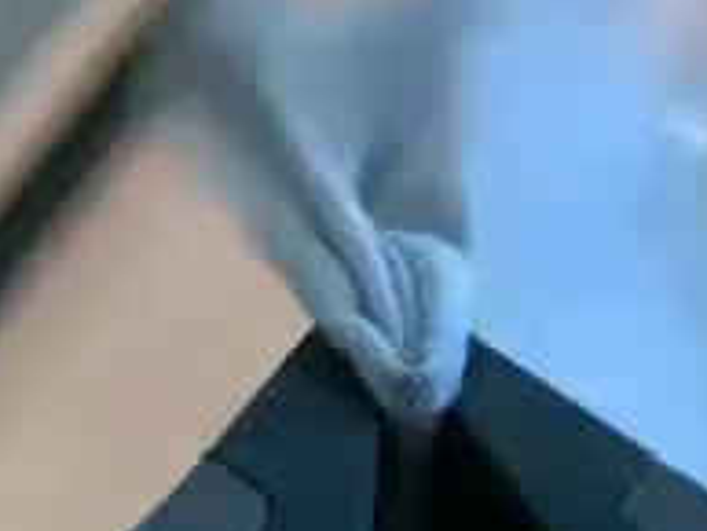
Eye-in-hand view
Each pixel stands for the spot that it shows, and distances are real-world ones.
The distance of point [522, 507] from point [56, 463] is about 340 mm.
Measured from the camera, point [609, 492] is 72 mm away.
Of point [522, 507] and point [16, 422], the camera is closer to point [522, 507].
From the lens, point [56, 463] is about 390 mm away.
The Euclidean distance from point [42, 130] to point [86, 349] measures 78 mm.
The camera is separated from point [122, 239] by 410 mm.
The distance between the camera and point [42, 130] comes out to 406 mm.
